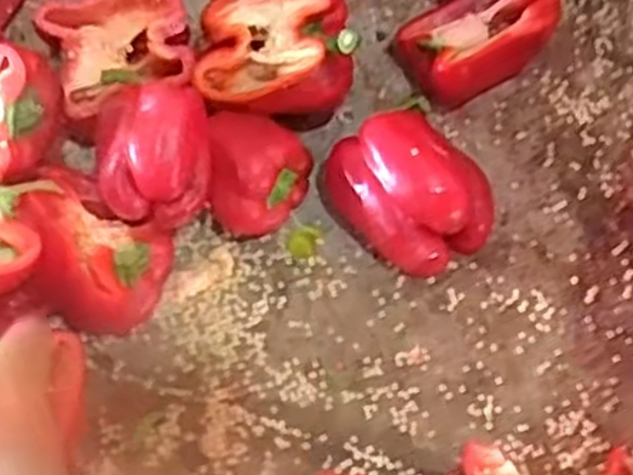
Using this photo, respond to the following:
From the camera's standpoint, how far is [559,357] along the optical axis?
0.520m

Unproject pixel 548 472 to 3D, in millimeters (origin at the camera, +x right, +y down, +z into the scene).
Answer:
(135, 137, 496)

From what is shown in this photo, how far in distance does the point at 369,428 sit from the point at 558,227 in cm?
17.4

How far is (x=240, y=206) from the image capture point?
0.529 m

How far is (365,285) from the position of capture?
547 mm

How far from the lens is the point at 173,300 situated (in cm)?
55.3

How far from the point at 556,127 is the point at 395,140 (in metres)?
0.126

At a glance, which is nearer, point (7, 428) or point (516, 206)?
point (7, 428)

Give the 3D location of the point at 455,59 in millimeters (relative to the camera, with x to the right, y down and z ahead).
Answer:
(86, -110, 540)

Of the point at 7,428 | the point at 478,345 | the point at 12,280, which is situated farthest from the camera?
the point at 478,345

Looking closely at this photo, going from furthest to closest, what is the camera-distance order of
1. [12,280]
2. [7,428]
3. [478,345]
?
[478,345], [12,280], [7,428]

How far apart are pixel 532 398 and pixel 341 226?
0.159m

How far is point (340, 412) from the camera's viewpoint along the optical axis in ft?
1.705

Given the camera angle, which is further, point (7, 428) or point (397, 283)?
point (397, 283)

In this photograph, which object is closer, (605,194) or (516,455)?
(516,455)

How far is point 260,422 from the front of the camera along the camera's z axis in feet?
1.716

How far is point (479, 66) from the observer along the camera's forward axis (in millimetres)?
534

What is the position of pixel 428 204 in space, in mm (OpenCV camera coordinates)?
(66, -19, 510)

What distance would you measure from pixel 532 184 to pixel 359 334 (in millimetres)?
150

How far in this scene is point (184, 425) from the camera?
20.87 inches

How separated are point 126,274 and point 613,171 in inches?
12.33

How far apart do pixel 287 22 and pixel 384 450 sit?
0.878 ft

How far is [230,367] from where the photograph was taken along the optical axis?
539mm
